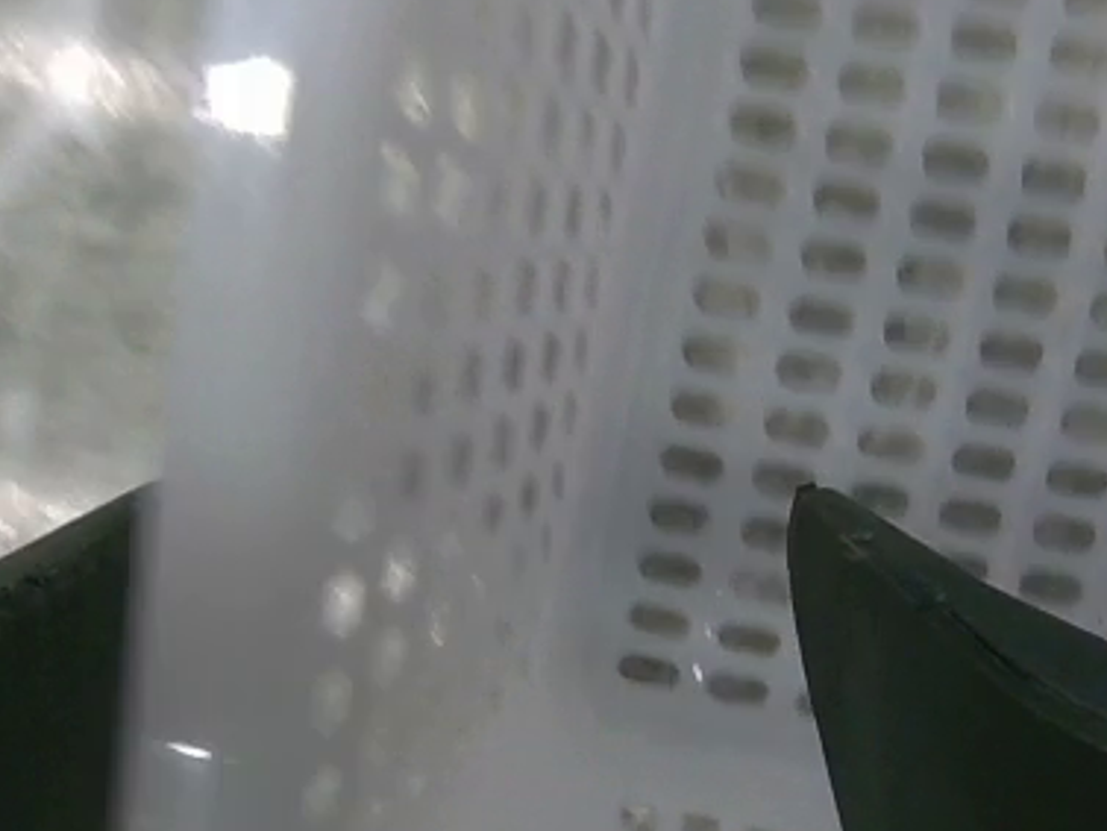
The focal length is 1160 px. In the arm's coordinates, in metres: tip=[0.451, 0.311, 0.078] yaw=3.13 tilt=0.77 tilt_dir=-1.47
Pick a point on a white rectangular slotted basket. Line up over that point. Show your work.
White rectangular slotted basket: pixel (879, 83)
Where the gripper would land: (532, 444)
Offset right in the image: about 0.056 m
Offset up in the image: about 0.061 m
Image right, in the arm's axes = (cos(yaw), sin(yaw)) = (cos(3.13), sin(3.13)) = (-1.000, 0.012)
Image up, in the arm's axes = (-sin(yaw), cos(yaw)) = (-0.012, -1.000)
Move = offset right * image right + offset up * image up = 0.056 * (-1.000, 0.012) + 0.061 * (-0.012, -1.000) = (-0.057, -0.060) m
Goal = tip + move = (0.451, 0.311) + (-0.057, -0.060) = (0.394, 0.251) m
Distance to move = sqrt((-0.057)^2 + (-0.060)^2) = 0.083 m
Lined up before the move (within 0.02 m)? 0.083 >= 0.02, so no
